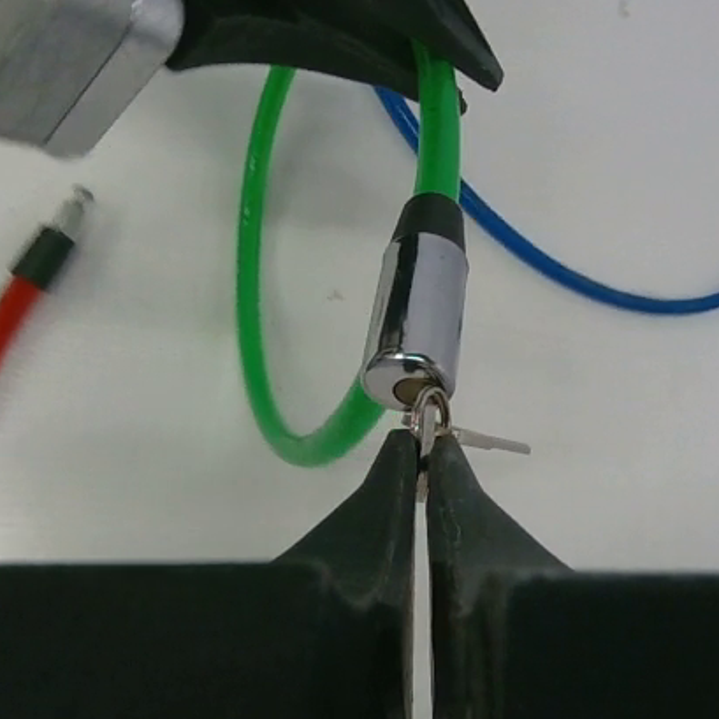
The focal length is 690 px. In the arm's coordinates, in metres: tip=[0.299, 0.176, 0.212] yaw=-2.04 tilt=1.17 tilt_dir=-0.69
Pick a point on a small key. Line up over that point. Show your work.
Small key: at (424, 417)
Where the gripper would land: (227, 499)
Gap right in the image ≈ 0.000 m
Gap up in the image ≈ 0.007 m
Image right, in the arm's axes = (cos(yaw), sin(yaw)) = (cos(-2.04), sin(-2.04)) = (-0.452, -0.892)
Image up, in the arm's axes = (-sin(yaw), cos(yaw)) = (0.892, -0.452)
Move = gap right × image right + gap up × image up = 0.000 × (-0.452, -0.892) + 0.007 × (0.892, -0.452) = (0.006, -0.003) m
Target = tip + move = (0.299, 0.176) + (0.006, -0.003) = (0.305, 0.173) m
Length of the move = √(0.006² + (-0.003)²) = 0.007 m
Lined up before the move (within 0.02 m)? 0.007 < 0.02, so yes
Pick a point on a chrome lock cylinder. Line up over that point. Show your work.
Chrome lock cylinder: at (421, 313)
Where the gripper would land: (227, 499)
Gap right in the image ≈ 0.000 m
Gap up in the image ≈ 0.031 m
Image right, in the arm's axes = (cos(yaw), sin(yaw)) = (cos(-2.04), sin(-2.04)) = (-0.452, -0.892)
Image up, in the arm's axes = (-sin(yaw), cos(yaw)) = (0.892, -0.452)
Move = gap right × image right + gap up × image up = 0.000 × (-0.452, -0.892) + 0.031 × (0.892, -0.452) = (0.028, -0.014) m
Target = tip + move = (0.299, 0.176) + (0.028, -0.014) = (0.327, 0.162) m
Length of the move = √(0.028² + (-0.014)²) = 0.031 m
Lined up before the move (within 0.02 m)? 0.031 ≥ 0.02, so no
